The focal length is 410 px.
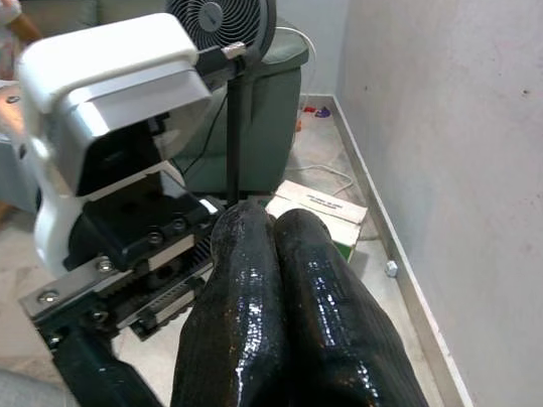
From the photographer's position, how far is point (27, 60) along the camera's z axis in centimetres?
10.1

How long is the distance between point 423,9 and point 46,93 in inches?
47.34

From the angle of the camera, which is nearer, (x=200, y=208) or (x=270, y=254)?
(x=270, y=254)

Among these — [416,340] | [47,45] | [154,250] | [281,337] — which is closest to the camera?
[281,337]

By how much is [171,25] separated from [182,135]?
0.036 meters

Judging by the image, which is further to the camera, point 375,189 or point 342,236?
point 375,189

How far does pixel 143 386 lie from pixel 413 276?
3.602 feet

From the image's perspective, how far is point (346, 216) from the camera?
116.6 centimetres

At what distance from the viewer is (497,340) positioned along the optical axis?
0.785m

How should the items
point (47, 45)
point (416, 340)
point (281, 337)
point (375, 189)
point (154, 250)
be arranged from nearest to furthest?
point (281, 337)
point (47, 45)
point (154, 250)
point (416, 340)
point (375, 189)

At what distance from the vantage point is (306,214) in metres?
0.095

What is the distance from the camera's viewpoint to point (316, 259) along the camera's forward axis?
2.83 inches

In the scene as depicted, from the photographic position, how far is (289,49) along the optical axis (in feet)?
3.698

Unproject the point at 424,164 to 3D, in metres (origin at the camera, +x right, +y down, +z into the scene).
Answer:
(0.397, -0.101, 1.080)

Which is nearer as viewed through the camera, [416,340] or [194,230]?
[194,230]

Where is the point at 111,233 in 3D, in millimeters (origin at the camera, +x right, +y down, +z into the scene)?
(-54, 10, 134)

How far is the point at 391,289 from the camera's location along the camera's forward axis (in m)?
1.181

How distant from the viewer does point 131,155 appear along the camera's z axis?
12.8 cm

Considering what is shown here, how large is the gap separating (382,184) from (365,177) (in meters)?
0.155

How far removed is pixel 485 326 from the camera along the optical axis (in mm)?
821

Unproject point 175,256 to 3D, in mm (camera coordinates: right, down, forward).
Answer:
(-37, 21, 157)

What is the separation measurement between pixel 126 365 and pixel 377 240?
4.194 feet

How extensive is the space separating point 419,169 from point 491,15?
397mm
